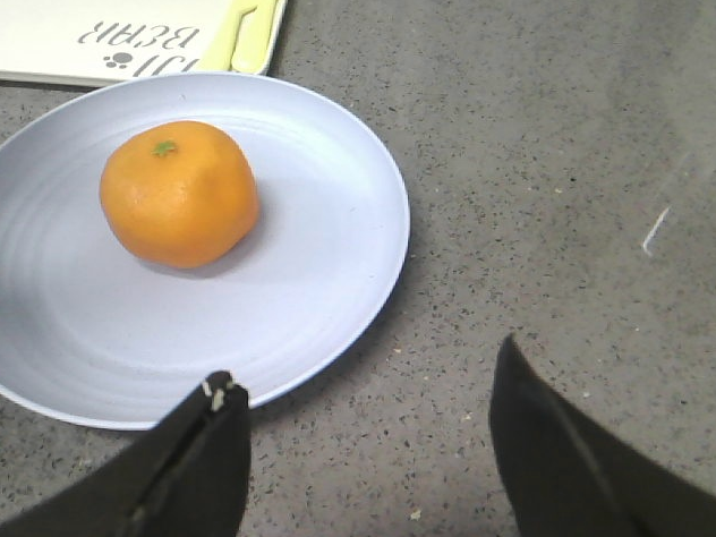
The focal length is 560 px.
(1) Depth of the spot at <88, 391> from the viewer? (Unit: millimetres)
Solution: 246 millimeters.
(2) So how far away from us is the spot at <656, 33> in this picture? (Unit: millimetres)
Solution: 446 millimeters.
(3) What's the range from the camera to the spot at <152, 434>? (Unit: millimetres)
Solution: 87 millimeters.
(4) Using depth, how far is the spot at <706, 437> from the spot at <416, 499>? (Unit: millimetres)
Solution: 134 millimeters.
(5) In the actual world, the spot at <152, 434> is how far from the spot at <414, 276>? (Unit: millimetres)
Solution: 221 millimeters.
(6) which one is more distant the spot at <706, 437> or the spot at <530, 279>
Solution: The spot at <530, 279>.
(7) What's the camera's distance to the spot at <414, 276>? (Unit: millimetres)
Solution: 298 millimeters.
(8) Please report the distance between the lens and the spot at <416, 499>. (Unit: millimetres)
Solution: 232 millimeters.
